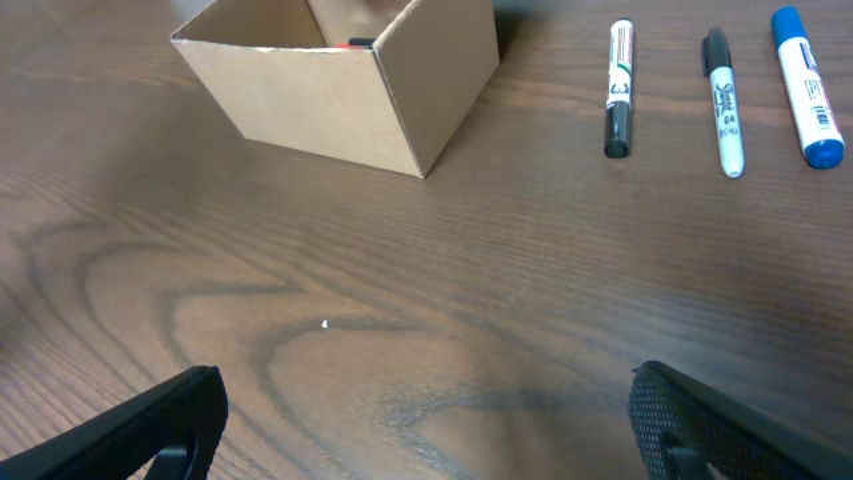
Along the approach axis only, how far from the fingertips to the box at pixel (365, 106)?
19.7 centimeters.
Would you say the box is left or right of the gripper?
Left.
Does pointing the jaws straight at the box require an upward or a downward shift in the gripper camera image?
Up.
